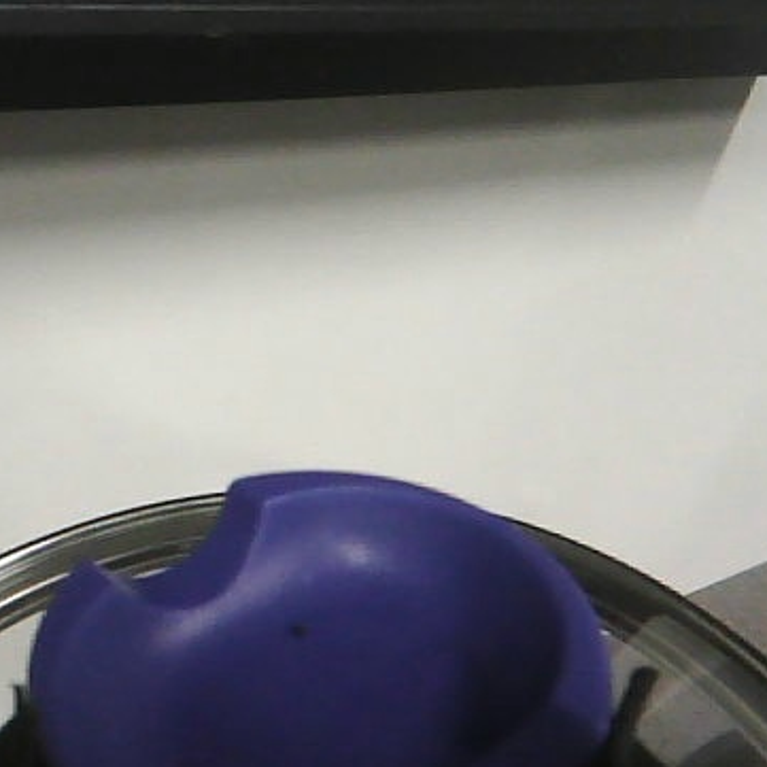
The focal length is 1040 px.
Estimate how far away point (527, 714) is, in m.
0.107
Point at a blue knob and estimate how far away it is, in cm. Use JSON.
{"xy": [326, 714], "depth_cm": 11.2}
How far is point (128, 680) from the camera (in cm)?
11.0
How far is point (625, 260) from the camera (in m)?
0.467
